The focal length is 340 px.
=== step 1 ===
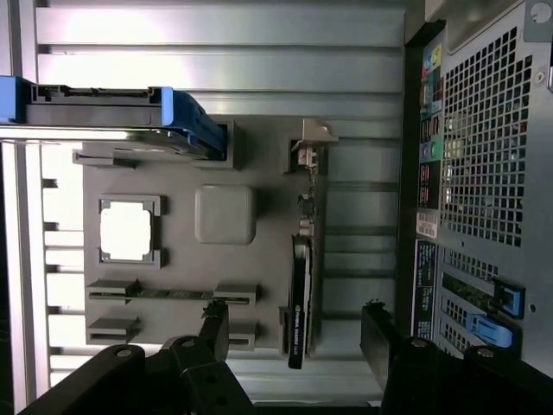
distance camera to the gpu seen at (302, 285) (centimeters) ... 23.1
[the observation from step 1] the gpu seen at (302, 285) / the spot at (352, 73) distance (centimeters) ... 19.0
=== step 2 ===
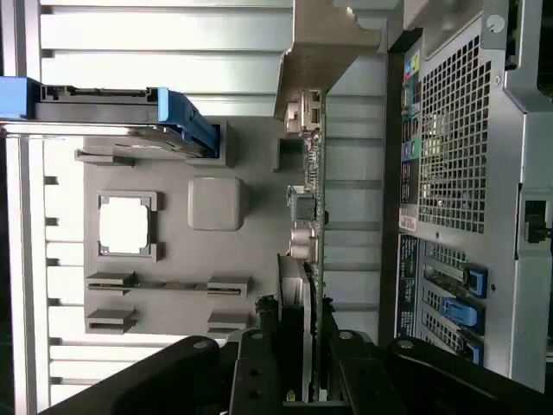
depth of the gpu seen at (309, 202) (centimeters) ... 13.9
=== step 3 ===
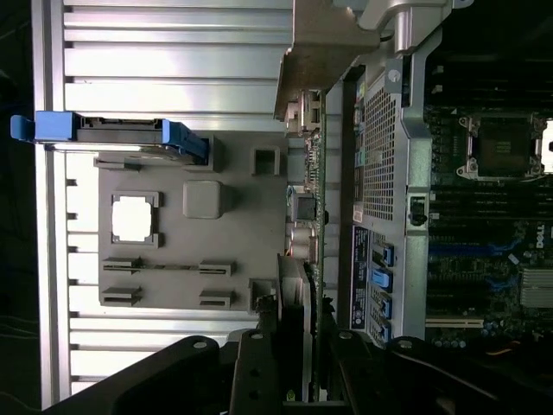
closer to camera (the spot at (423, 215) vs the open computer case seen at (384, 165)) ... spot at (423, 215)
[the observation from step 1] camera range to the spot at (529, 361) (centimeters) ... 15.8
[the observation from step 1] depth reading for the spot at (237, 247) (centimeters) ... 30.6
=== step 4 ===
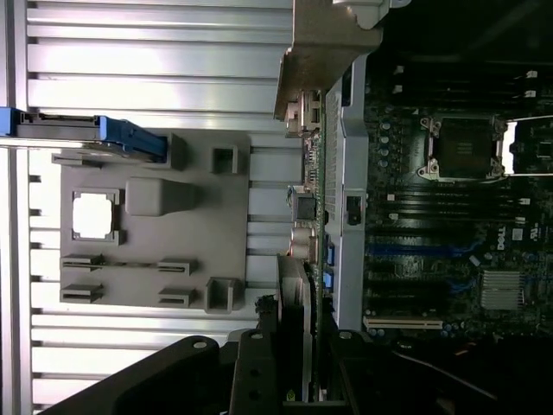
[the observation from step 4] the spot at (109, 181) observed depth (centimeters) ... 39.3
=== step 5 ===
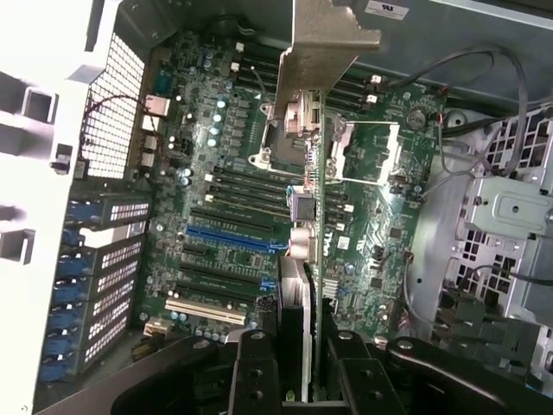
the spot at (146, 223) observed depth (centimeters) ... 36.0
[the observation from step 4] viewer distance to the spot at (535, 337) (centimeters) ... 39.2
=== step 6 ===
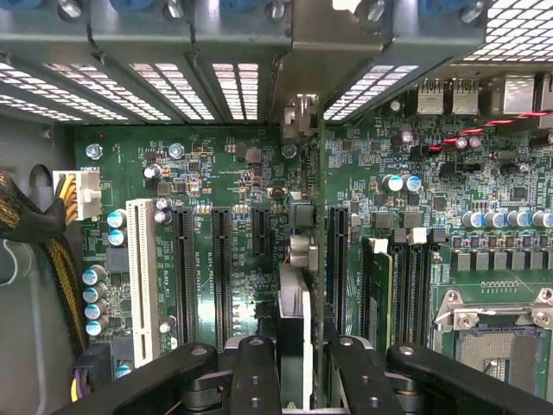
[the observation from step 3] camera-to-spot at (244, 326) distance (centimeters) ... 40.9
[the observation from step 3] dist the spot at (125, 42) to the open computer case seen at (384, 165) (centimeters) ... 32.9
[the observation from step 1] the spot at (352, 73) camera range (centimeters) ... 29.7
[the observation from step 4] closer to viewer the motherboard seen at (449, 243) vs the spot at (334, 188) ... spot at (334, 188)
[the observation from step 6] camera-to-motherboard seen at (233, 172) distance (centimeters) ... 17.9
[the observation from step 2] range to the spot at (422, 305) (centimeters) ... 30.2
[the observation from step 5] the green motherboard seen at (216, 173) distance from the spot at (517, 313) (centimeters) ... 31.4
